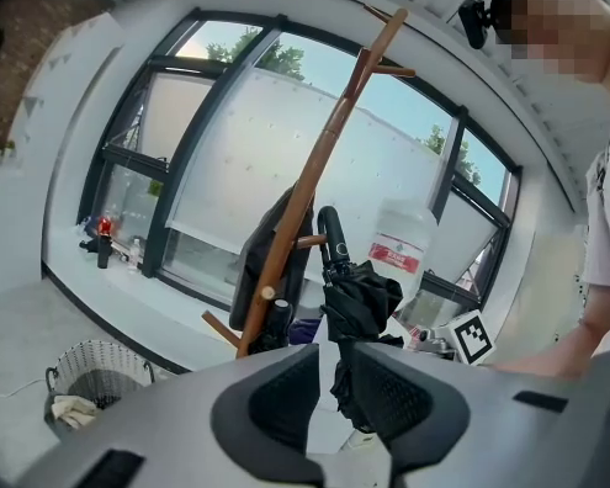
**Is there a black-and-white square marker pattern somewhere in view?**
Yes, there is a black-and-white square marker on the right side of the scene.

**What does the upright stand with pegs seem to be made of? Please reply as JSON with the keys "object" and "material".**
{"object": "upright stand with pegs", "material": "wood"}

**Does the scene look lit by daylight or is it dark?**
It looks brightly lit by daylight coming through the large windows.

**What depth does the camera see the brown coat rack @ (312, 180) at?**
about 297 mm

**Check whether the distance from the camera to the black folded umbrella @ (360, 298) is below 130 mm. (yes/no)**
no

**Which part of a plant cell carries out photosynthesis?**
The chloroplast

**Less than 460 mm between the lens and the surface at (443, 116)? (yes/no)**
no

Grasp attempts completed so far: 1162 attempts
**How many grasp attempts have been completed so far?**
1162 attempts

